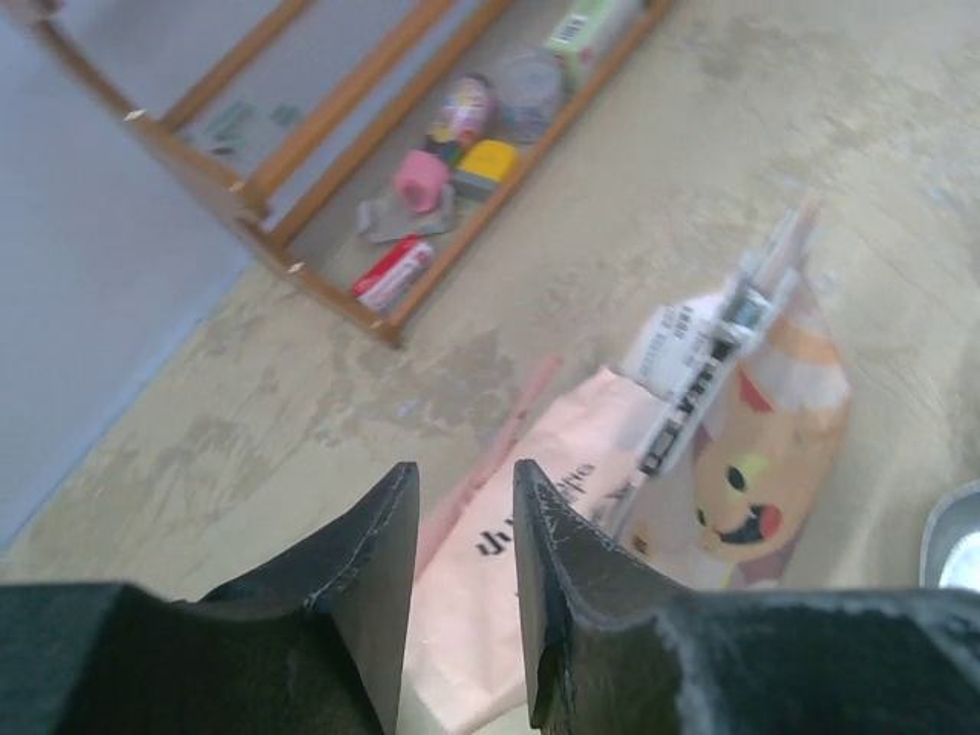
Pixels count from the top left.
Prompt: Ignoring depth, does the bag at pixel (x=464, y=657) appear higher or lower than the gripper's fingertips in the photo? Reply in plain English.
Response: In the photo, the bag at pixel (x=464, y=657) appears lower than the gripper's fingertips.

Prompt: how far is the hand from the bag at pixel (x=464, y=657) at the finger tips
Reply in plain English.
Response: My estimate: 9.9 centimetres.

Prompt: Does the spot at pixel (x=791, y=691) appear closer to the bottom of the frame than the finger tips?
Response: Yes.

